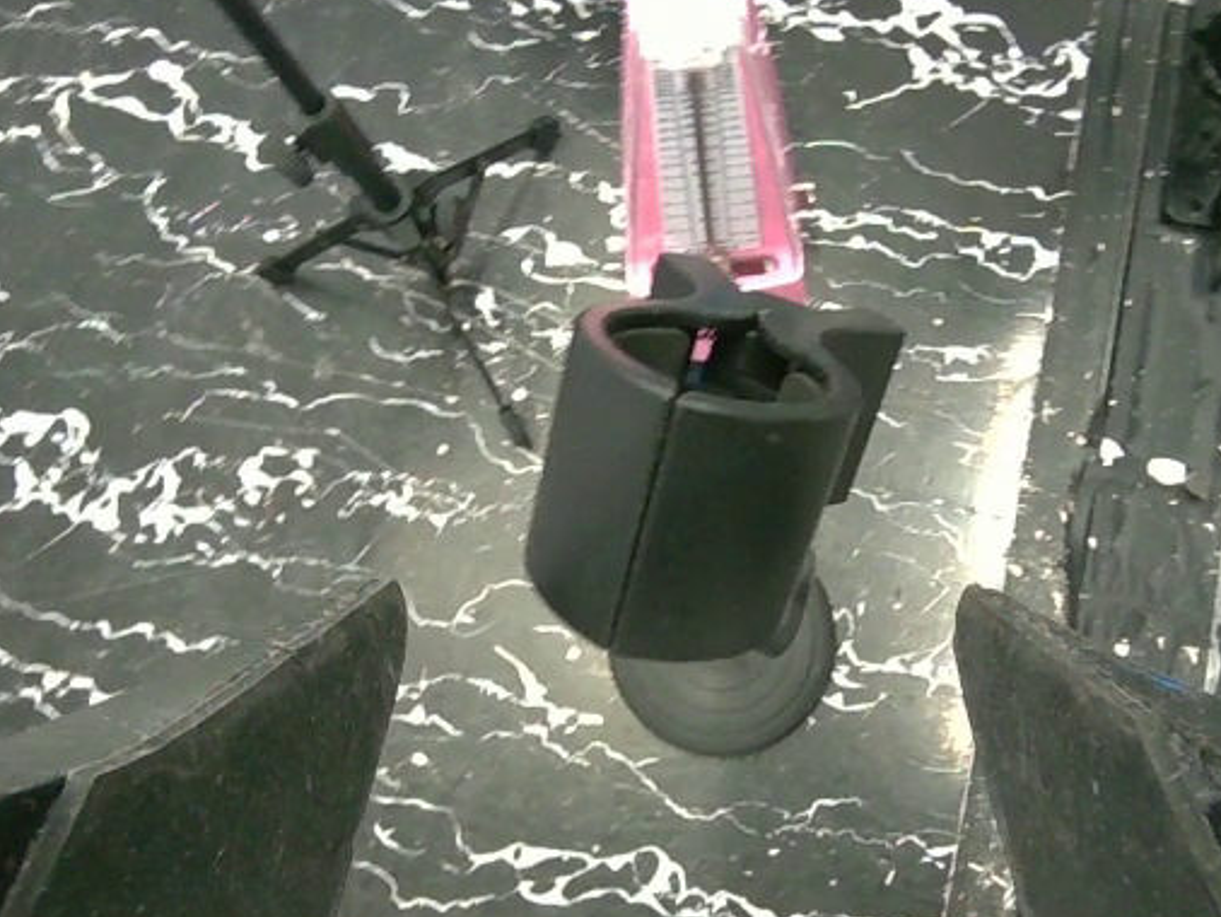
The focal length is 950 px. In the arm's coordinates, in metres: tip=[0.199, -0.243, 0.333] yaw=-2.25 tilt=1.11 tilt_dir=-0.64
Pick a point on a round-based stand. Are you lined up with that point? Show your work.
Round-based stand: at (742, 703)
Spot straight below the gripper: (677, 608)
Error right in the image: about 0.005 m
Error up in the image: about -0.010 m
Image right, in the arm's axes = (cos(yaw), sin(yaw)) = (cos(-2.25), sin(-2.25)) = (-0.628, -0.778)
Image up, in the arm's axes = (-sin(yaw), cos(yaw)) = (0.778, -0.628)
Move = error right * image right + error up * image up = 0.005 * (-0.628, -0.778) + (-0.010) * (0.778, -0.628) = (-0.011, 0.002) m
Goal = tip + move = (0.199, -0.243) + (-0.011, 0.002) = (0.188, -0.241) m
Distance to move = sqrt((-0.011)^2 + 0.002^2) = 0.011 m
Lined up (within 0.02 m)? 0.011 < 0.02, so yes
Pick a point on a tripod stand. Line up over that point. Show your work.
Tripod stand: at (394, 220)
Spot straight below the gripper: (677, 608)
Error right in the image: about -0.148 m
Error up in the image: about 0.199 m
Image right, in the arm's axes = (cos(yaw), sin(yaw)) = (cos(-2.25), sin(-2.25)) = (-0.628, -0.778)
Image up, in the arm's axes = (-sin(yaw), cos(yaw)) = (0.778, -0.628)
Move = error right * image right + error up * image up = -0.148 * (-0.628, -0.778) + 0.199 * (0.778, -0.628) = (0.248, -0.010) m
Goal = tip + move = (0.199, -0.243) + (0.248, -0.010) = (0.447, -0.253) m
Distance to move = sqrt(0.248^2 + (-0.010)^2) = 0.248 m
Lined up already (within 0.02 m)? 0.248 >= 0.02, so no
